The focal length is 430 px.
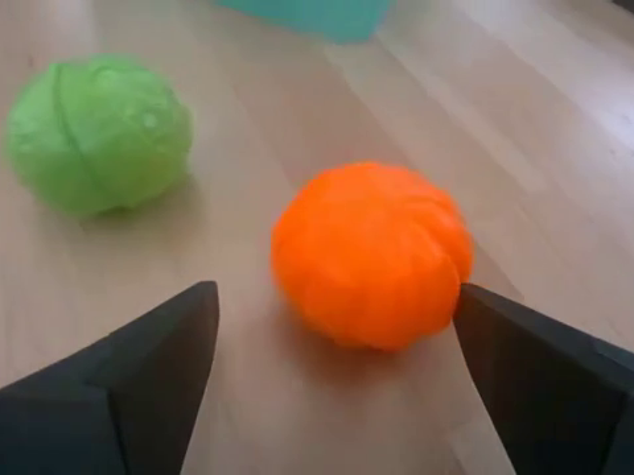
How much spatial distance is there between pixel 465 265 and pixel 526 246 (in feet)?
0.191

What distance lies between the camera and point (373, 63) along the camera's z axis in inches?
8.36

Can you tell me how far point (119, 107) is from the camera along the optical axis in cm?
12.0

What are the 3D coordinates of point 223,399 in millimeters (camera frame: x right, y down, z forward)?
(-24, 42, 112)

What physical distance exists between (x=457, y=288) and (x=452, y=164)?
3.43 inches

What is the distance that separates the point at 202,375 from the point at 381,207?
56mm

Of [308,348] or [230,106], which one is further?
[230,106]

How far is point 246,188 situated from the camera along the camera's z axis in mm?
156

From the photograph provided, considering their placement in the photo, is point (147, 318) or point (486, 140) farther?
point (486, 140)

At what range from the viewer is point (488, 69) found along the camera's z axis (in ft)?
0.731

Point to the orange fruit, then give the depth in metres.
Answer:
(371,253), 0.098 metres

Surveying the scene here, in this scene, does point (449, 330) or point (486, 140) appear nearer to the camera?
point (449, 330)

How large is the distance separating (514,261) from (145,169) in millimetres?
124

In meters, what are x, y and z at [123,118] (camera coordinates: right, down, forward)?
(-0.055, -0.034, 0.120)

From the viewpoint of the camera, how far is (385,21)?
24.2cm

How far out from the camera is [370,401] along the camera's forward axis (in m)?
0.115

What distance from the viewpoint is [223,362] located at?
11.8cm

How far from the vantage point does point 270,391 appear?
11.4cm
